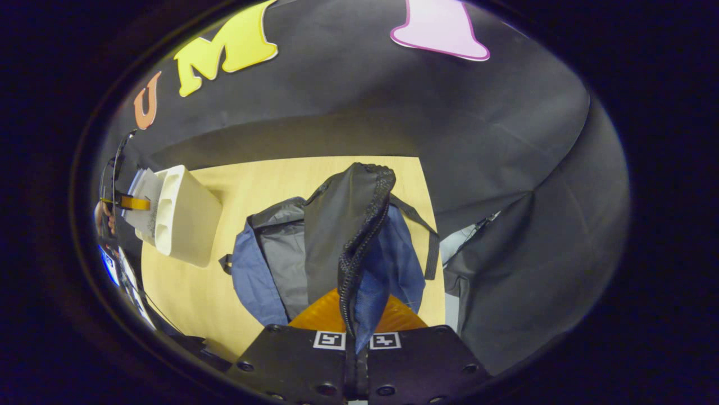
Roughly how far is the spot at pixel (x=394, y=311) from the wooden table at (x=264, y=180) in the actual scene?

547 mm

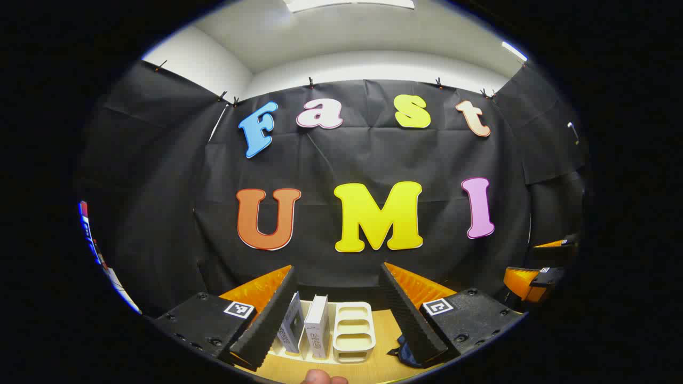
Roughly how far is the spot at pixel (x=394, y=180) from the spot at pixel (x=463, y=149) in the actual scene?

395 mm

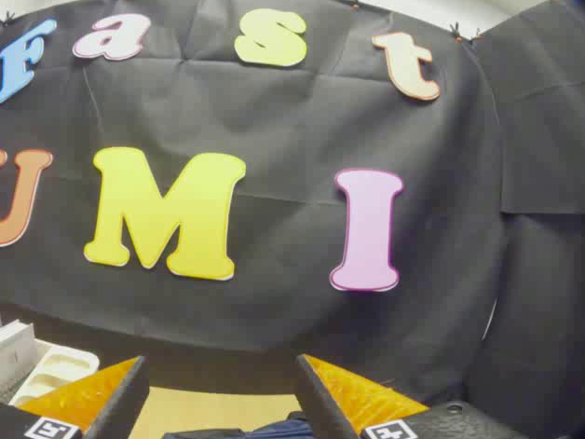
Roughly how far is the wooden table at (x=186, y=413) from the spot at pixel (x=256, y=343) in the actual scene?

258 mm

